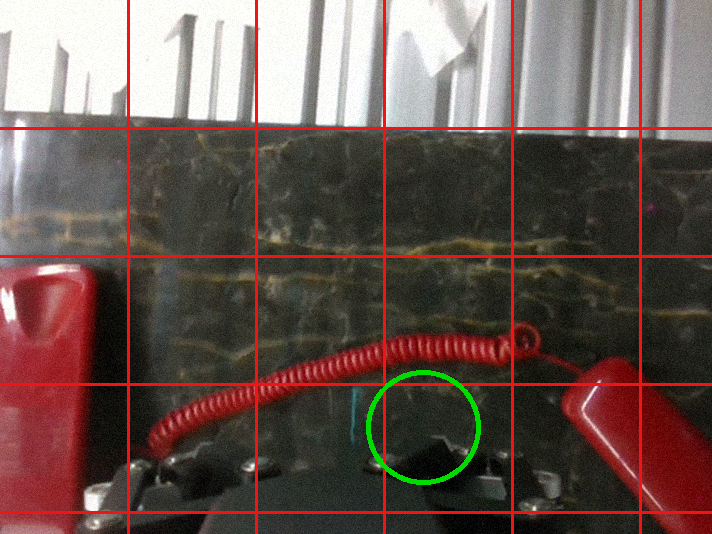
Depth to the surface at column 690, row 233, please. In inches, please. 15.7 in
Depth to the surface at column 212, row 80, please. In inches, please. 14.9 in
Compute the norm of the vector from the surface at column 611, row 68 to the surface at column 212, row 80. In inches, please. 9.0 in
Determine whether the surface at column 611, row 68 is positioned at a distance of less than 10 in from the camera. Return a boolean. false
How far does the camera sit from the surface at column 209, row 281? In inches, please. 15.2 in
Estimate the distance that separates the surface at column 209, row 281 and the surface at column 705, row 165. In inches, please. 11.6 in
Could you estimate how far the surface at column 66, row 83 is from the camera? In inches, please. 14.7 in
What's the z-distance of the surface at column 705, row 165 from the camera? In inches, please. 15.6 in
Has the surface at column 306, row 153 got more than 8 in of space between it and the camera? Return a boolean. true
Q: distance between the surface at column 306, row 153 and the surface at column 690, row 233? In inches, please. 9.0 in
